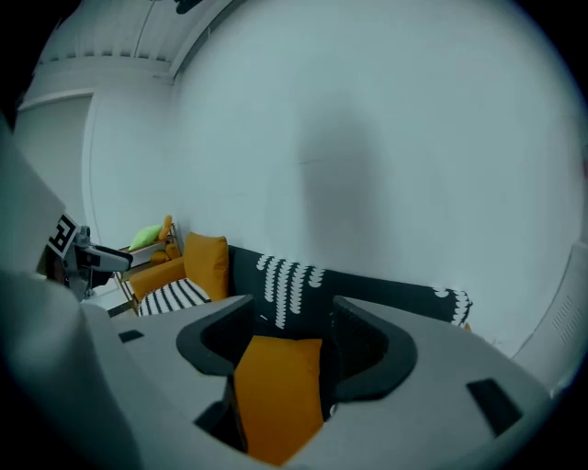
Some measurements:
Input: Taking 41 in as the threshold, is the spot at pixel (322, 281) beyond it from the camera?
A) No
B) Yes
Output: A)
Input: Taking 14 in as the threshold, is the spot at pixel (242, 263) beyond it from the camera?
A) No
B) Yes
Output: B)
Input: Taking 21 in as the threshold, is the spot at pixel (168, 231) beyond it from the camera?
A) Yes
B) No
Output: A)
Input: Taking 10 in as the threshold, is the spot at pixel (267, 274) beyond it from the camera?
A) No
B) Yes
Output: B)
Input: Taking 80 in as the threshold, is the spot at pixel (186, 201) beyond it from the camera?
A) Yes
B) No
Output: B)
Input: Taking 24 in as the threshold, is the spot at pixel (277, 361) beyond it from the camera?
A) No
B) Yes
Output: A)
